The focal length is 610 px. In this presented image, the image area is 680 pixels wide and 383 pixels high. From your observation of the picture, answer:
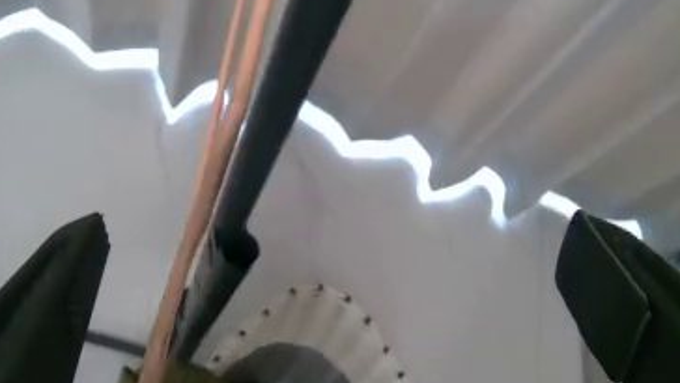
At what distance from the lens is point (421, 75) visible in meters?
1.147

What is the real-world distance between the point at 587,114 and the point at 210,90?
72.6 centimetres

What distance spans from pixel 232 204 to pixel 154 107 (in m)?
0.971

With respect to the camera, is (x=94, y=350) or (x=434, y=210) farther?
(x=434, y=210)

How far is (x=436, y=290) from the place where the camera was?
1.273 meters

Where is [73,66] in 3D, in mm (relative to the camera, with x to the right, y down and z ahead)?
(-545, -256, 1209)

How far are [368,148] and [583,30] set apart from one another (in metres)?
0.515

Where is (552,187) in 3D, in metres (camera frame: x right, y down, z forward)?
(0.440, -0.005, 1.300)

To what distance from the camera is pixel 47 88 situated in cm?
116.9

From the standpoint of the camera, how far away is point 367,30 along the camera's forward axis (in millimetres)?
1077

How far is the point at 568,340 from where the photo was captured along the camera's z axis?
1.341 meters

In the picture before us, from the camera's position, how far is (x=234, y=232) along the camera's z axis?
0.359 m

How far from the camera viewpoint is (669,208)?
1.319m

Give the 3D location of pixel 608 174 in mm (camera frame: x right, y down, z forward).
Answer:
(541, -31, 1271)

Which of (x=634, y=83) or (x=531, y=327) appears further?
(x=531, y=327)

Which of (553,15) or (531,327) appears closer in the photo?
(553,15)

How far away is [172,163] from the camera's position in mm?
1190

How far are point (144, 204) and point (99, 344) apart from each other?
282mm

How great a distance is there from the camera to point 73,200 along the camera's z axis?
1088mm

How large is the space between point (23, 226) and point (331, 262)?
587 mm

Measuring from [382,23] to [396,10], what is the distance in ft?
0.128
